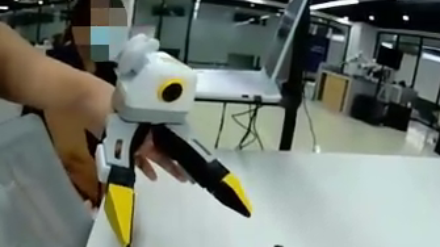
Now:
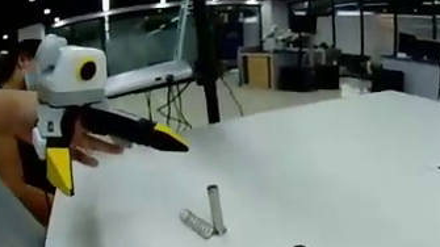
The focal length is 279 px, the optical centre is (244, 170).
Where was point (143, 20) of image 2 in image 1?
[234, 10]
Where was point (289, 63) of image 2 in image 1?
[365, 93]
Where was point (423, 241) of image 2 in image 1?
out of view
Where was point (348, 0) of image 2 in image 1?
[436, 45]
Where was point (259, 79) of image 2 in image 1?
[332, 100]
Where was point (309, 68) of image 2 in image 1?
[383, 103]
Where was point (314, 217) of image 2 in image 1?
out of view
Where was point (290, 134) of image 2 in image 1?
[356, 188]
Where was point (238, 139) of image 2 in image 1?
[305, 178]
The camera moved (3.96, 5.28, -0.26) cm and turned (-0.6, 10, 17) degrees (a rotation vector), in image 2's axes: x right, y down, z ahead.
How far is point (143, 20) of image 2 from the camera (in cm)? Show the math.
In image 1: (234, 10)
Lens distortion: too large to triangulate
Estimated depth ≈ 481.5 cm
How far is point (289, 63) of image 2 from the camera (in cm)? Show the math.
In image 1: (365, 93)
Lens distortion: too large to triangulate
Estimated depth ≈ 505.6 cm
